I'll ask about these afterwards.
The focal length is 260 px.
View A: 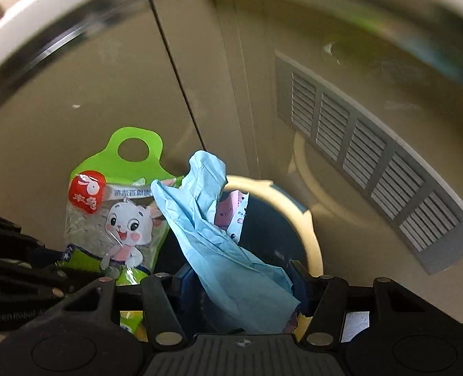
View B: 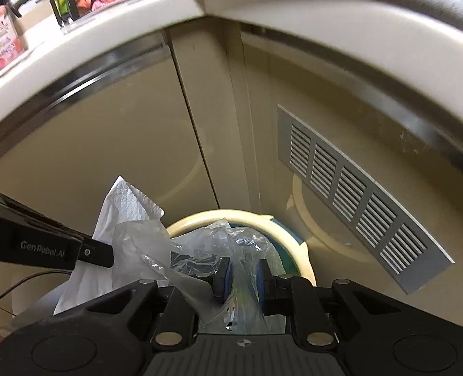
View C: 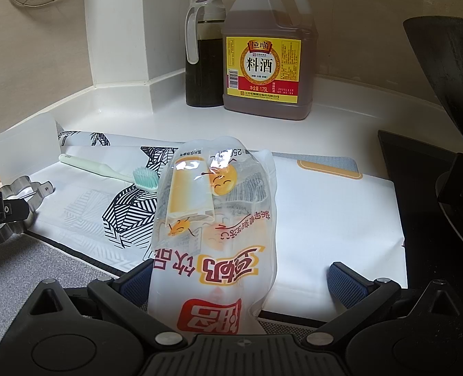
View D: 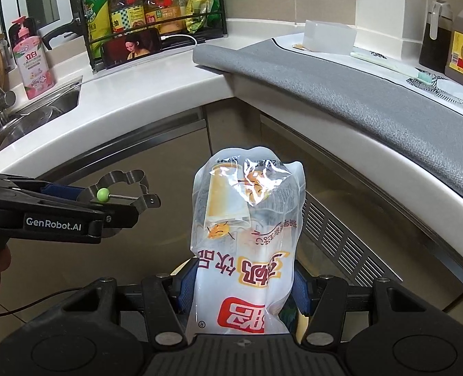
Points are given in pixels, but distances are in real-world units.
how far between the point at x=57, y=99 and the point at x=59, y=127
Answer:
Somewhere around 29.4 centimetres.
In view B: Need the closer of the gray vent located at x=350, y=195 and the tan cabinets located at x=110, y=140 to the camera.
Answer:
The gray vent is nearer.
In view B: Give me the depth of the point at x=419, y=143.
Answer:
13.0 centimetres from the camera.
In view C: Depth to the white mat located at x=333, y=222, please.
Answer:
The camera is 16.5 centimetres from the white mat located at x=333, y=222.
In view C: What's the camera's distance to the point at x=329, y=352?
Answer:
Somewhere near 4.9 centimetres.
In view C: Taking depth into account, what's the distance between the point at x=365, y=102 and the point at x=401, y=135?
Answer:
9.4 centimetres or so.
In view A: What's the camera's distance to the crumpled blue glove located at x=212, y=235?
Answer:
The depth is 13.1 centimetres.
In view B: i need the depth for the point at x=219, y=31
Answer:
About 28.1 centimetres.
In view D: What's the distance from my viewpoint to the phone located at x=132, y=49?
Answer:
The camera is 59.0 centimetres from the phone located at x=132, y=49.
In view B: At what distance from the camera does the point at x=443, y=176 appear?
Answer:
The depth is 12.1 centimetres.
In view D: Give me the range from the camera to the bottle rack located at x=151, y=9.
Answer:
Roughly 57.7 centimetres.
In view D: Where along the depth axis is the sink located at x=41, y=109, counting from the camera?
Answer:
Somewhere near 48.4 centimetres.
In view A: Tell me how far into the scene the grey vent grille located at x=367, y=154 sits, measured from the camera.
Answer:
Depth: 16.8 centimetres.
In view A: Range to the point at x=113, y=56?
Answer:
Around 22.8 centimetres.
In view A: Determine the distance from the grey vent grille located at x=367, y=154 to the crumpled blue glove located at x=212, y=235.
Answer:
About 12.4 centimetres, straight-line.
